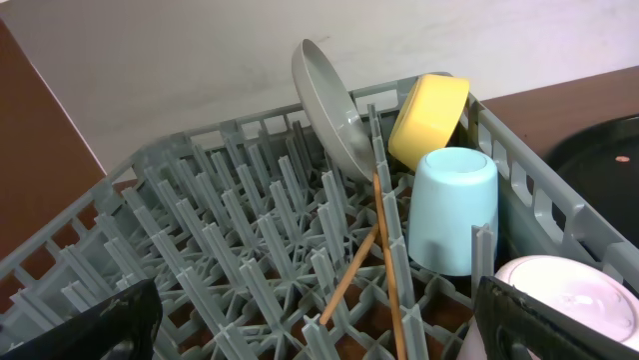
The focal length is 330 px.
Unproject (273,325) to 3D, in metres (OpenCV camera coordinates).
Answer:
(-0.038, 0.115, 0.258)

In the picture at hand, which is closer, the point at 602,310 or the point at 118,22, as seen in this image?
the point at 602,310

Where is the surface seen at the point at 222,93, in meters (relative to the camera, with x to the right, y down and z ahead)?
(-0.182, -0.162, 0.602)

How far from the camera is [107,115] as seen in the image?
640mm

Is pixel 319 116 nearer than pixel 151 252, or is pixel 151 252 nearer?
pixel 319 116

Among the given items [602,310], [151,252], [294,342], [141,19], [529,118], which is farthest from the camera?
[141,19]

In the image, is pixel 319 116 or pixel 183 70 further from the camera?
pixel 183 70

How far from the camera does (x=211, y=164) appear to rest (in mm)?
548

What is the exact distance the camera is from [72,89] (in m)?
0.62

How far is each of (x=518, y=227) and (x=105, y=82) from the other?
0.70m

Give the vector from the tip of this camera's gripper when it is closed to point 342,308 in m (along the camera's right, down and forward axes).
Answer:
(0.018, 0.063, 0.151)

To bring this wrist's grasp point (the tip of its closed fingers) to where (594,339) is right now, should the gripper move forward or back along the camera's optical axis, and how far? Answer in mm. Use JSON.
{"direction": "back", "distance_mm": 36}

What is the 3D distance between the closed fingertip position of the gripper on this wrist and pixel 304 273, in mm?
227

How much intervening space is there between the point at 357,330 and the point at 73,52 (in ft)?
2.22

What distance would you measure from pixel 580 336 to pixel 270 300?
8.60 inches

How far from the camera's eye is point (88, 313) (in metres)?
0.07

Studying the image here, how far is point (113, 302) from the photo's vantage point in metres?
0.08

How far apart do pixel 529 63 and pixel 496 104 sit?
0.283 feet

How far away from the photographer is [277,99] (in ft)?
1.97

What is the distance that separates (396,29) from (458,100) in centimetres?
27.3

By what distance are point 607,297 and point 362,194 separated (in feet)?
0.92

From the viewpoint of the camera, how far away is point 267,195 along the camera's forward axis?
1.486ft

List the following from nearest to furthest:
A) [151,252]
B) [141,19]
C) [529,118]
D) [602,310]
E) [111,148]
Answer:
1. [602,310]
2. [151,252]
3. [529,118]
4. [141,19]
5. [111,148]

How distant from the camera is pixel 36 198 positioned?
1.750ft

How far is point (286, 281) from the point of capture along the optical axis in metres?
0.31

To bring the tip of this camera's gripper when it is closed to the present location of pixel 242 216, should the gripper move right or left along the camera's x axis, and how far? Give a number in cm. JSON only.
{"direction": "left", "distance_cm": 8.5}

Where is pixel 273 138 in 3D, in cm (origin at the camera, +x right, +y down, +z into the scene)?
(-7.6, -6.9, 52.7)
